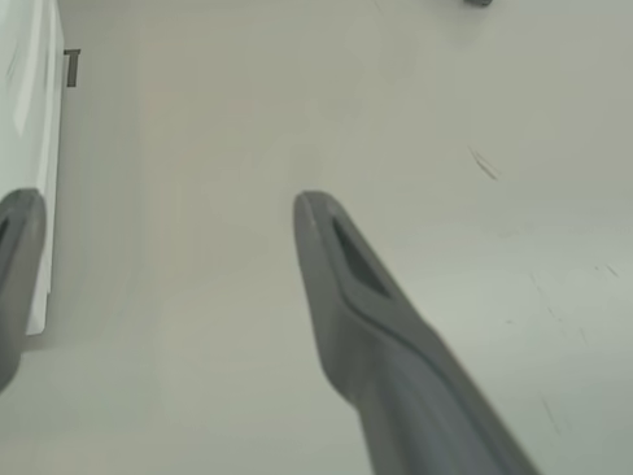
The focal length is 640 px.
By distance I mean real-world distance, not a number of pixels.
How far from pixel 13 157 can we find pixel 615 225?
0.552 meters

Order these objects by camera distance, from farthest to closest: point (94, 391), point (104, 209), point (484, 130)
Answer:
point (484, 130) > point (104, 209) > point (94, 391)

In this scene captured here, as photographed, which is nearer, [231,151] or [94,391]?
[94,391]

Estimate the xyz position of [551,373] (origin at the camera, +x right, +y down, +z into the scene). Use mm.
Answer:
(175, 102, 577)

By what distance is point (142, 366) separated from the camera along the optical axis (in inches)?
20.23

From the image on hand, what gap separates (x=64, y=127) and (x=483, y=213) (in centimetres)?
43.9

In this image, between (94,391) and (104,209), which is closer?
(94,391)

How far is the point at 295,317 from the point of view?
567mm

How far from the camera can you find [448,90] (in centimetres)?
78.9

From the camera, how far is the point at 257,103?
0.734 m

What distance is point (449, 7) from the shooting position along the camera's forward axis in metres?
0.901

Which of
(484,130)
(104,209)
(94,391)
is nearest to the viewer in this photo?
(94,391)

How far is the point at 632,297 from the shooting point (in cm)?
63.5

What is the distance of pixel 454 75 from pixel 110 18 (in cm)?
44.4

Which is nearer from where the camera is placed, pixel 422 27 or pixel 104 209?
pixel 104 209

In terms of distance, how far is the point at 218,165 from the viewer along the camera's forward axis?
66.4 cm

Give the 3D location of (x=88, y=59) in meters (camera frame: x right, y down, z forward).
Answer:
(-0.280, -0.222, 0.747)

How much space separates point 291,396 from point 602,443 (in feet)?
0.731

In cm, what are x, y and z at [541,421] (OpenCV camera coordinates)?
(15.9, 13.2, 55.0)

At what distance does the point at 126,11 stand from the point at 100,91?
18.1 cm

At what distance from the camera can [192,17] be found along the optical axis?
2.711 feet

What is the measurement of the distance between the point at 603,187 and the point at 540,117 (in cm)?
10.8

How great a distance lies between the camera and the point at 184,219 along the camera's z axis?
2.009 ft
